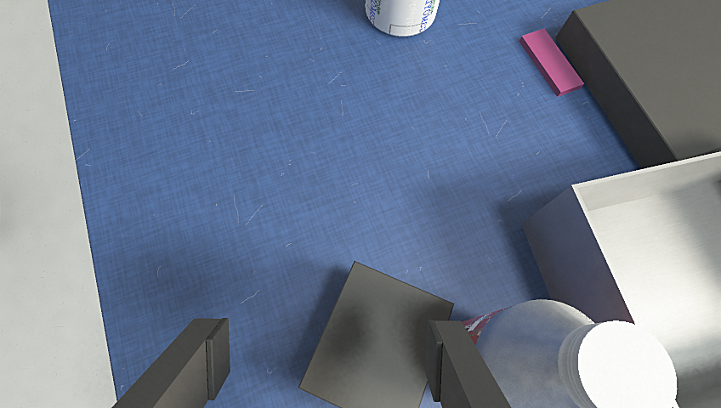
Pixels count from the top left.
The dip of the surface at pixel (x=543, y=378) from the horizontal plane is 65°.
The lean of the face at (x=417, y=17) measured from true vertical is 0°.
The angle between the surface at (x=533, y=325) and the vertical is 25°.
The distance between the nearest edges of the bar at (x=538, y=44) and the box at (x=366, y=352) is 8.4 in.
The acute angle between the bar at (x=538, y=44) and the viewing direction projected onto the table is 27°.
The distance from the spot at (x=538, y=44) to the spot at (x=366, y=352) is 12.0 in.
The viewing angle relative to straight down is 21°.
